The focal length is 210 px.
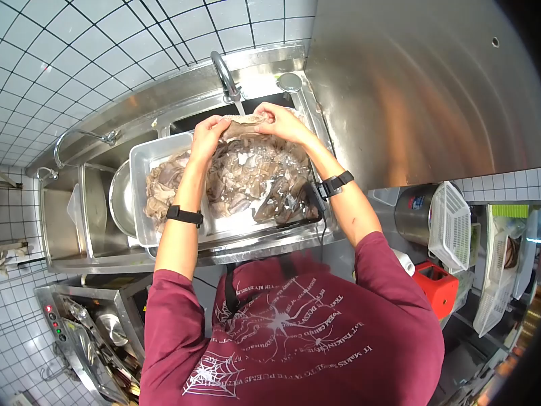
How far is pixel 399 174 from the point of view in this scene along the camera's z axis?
0.392 meters

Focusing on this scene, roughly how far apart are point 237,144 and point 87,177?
0.719 meters

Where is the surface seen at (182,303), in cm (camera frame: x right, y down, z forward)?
(-14.1, 16.8, 29.3)

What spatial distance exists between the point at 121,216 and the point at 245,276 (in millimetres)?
720

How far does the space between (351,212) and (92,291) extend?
44.54 inches

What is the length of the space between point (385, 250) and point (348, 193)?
135mm

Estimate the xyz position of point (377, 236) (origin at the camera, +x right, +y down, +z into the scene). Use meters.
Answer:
(0.206, 0.063, 0.358)

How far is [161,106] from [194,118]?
0.145m

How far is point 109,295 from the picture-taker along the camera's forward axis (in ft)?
2.150

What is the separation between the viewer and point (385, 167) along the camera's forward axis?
40.8cm

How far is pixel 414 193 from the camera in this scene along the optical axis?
3.810ft

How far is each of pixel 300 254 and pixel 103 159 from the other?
99.1 cm

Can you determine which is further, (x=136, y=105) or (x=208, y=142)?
(x=136, y=105)

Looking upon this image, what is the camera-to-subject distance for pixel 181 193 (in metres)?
0.365

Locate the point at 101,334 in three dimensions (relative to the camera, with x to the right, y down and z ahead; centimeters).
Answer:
(-77.7, 65.3, 59.5)

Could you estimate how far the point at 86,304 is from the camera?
28.98 inches

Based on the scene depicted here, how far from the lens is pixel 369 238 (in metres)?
0.367

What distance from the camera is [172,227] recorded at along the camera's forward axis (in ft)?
1.132

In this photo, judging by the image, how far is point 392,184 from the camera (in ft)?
1.317
